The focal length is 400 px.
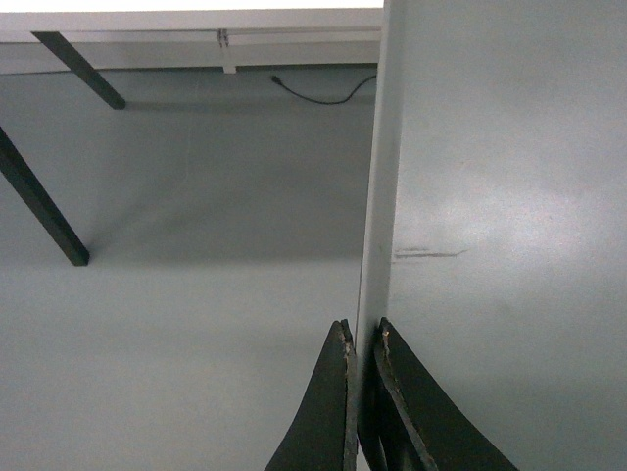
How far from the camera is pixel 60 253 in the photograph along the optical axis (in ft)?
3.355

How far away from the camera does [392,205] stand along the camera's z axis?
0.114m

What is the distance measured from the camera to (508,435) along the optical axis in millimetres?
99

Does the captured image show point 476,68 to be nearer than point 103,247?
Yes

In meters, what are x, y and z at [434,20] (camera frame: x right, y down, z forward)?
(0.036, -0.072, 0.127)

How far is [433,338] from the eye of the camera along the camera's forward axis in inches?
4.10

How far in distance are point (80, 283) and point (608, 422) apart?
112.0 cm

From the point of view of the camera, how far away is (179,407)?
876 mm

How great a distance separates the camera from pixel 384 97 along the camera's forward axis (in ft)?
0.390

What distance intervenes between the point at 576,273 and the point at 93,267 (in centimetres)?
111.4

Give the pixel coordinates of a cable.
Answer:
(326,103)

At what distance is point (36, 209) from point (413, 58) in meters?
0.970

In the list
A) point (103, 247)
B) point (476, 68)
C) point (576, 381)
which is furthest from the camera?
point (103, 247)

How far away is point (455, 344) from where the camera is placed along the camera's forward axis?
4.08 inches

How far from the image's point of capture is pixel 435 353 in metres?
0.103

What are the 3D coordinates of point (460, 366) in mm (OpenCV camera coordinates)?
(36, 31, 102)

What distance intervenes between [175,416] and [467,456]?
94.4 centimetres

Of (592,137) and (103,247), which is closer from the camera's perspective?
(592,137)
